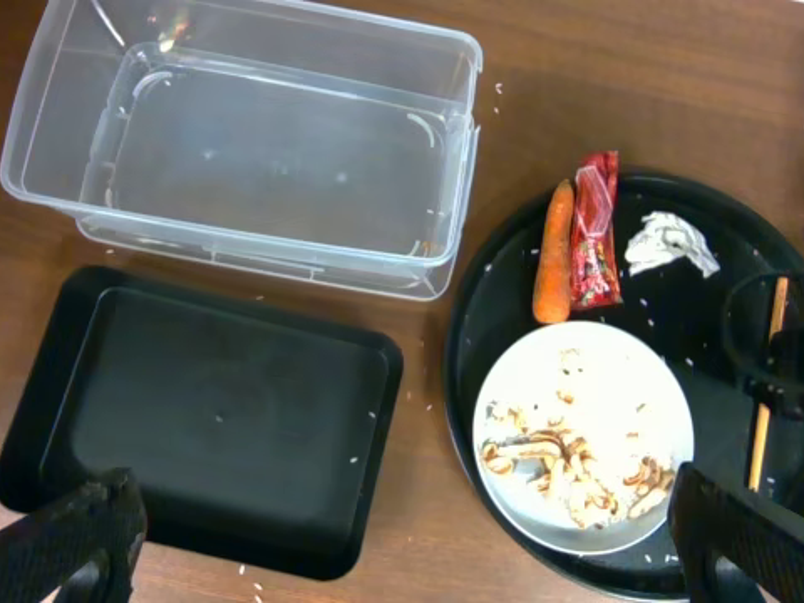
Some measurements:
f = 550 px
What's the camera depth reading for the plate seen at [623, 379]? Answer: Approx. 465 millimetres.
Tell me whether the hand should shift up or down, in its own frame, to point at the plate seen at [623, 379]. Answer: Down.
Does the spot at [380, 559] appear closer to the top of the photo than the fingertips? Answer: No.
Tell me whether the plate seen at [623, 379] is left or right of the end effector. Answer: Right.
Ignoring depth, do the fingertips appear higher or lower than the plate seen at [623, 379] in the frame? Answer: Lower.
